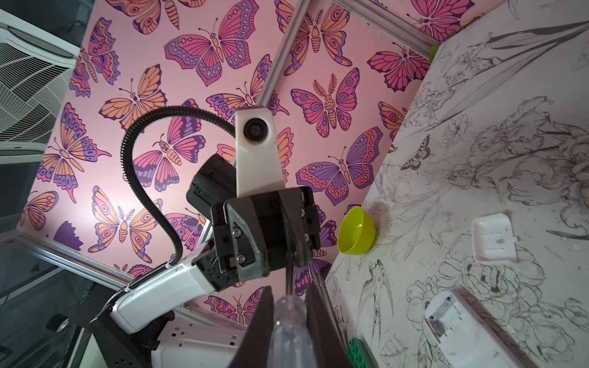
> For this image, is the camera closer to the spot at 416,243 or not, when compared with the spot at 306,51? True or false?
True
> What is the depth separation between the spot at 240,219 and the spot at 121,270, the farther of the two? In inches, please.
~20.8 inches
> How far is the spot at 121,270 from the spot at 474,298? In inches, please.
~35.3 inches
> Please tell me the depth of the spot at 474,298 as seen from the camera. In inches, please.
~9.7 inches
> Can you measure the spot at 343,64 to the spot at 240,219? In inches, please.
~24.4 inches
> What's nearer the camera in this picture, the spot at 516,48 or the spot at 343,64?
The spot at 516,48
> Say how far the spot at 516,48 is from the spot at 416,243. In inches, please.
~13.0 inches
